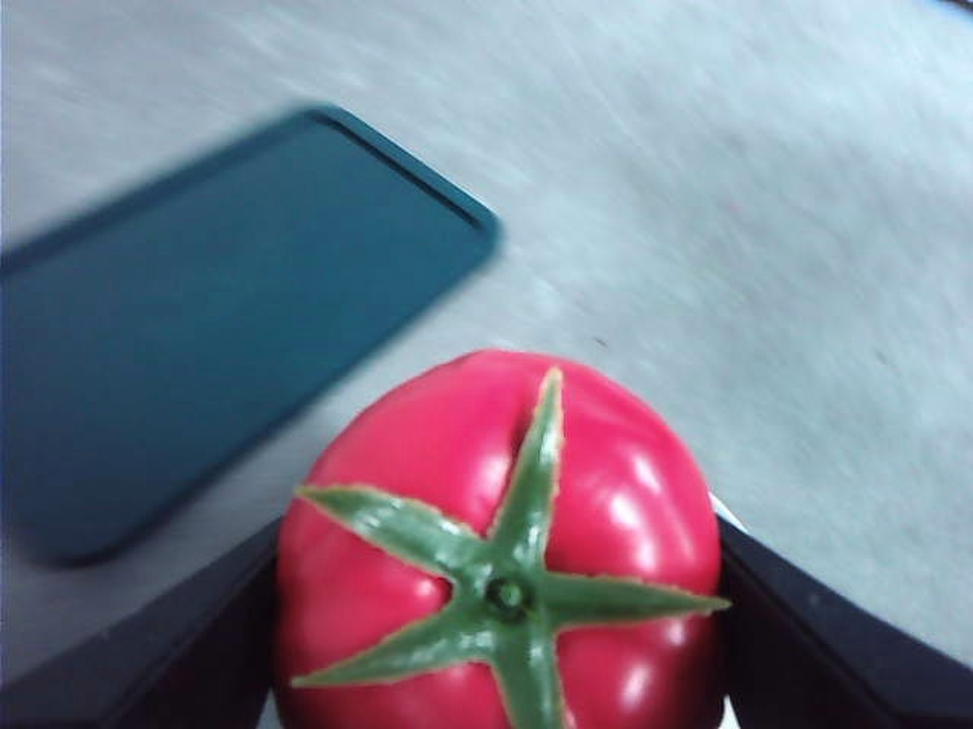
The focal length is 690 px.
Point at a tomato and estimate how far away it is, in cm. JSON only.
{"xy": [393, 565], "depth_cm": 9.8}
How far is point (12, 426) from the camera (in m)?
0.280
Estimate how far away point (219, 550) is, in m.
0.270
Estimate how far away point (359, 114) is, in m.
0.446
